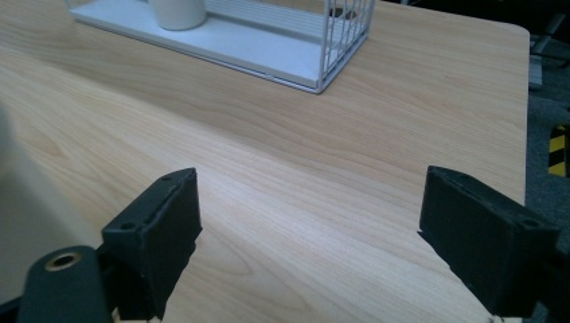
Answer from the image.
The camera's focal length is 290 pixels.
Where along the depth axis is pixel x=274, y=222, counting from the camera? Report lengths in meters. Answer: Approximately 0.202 m.
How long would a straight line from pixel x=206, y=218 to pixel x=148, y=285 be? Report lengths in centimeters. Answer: Straight line: 14.5 cm.
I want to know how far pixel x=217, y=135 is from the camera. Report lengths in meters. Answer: Estimated at 0.261 m.
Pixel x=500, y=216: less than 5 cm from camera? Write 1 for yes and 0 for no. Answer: 0
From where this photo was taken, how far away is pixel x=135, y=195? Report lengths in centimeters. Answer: It's 21.7 cm away.
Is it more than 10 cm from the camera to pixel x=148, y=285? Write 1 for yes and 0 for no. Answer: 0
